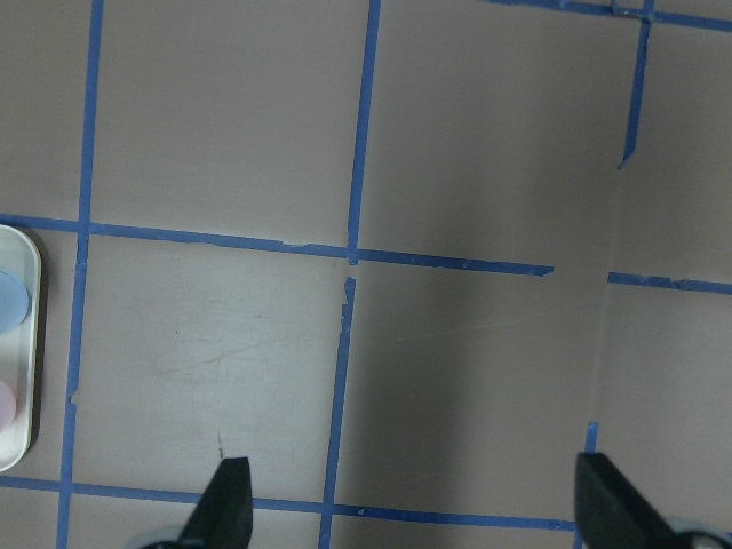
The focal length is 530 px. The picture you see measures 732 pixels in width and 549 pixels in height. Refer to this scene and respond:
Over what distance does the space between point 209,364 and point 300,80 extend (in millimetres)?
266

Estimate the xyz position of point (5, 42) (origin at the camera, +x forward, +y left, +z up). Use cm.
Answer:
(45.6, 31.5, 20.2)

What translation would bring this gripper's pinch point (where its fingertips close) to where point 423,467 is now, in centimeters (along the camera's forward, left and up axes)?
(33.6, -3.9, -12.1)

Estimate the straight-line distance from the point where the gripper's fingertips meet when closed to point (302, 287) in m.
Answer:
0.33

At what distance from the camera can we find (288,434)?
49.0 cm

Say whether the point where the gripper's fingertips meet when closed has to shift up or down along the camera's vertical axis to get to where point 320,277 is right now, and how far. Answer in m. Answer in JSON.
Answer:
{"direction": "up", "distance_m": 0.057}

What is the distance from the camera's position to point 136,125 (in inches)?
18.31

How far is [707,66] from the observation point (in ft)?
1.57

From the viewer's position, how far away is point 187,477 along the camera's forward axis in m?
0.49

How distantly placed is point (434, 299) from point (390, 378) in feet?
0.27

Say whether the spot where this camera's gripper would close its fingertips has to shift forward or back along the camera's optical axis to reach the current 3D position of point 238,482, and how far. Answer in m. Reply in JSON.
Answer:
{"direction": "back", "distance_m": 0.027}

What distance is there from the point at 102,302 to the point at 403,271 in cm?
27.1

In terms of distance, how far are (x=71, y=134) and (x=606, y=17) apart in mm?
484

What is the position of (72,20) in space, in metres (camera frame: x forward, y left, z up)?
(0.456, 0.256, 0.222)

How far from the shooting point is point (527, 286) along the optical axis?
0.49 meters

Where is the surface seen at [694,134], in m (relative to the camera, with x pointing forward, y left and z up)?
(0.482, -0.297, 0.130)

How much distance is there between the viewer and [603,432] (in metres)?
0.50

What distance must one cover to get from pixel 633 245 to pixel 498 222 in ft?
0.42

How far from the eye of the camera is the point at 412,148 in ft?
1.56

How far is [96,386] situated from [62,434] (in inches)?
2.17

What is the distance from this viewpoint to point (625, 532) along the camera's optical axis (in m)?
0.12

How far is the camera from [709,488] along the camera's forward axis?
508 millimetres
